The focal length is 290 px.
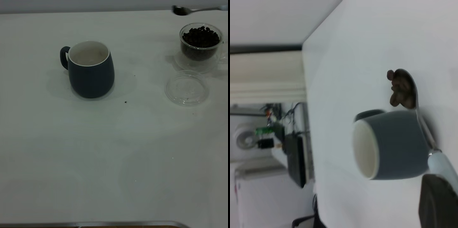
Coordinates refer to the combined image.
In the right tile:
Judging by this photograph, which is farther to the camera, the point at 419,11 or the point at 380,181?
the point at 380,181

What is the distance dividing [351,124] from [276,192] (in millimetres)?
2268

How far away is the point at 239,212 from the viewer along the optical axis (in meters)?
2.593

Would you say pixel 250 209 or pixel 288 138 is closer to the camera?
pixel 288 138

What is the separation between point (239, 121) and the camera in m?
2.710

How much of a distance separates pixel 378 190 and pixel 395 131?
0.738 ft

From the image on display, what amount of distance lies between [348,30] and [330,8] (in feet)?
0.326

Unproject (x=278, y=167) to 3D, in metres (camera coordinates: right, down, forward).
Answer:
(-0.638, 0.514, 2.793)

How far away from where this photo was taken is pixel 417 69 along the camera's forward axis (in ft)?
1.284

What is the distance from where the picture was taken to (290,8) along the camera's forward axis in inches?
24.85

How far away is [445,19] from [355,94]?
274mm

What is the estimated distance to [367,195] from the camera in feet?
1.919

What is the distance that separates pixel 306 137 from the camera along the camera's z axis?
137.9 cm

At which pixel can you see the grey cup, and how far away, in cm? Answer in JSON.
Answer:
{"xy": [391, 145], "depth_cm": 33.8}

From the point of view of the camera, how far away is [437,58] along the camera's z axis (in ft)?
1.163

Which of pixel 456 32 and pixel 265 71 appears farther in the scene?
pixel 265 71

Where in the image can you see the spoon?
(405, 90)

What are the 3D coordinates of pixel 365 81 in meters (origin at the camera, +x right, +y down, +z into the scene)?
(0.039, -0.061, 0.538)

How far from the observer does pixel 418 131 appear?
1.172 ft
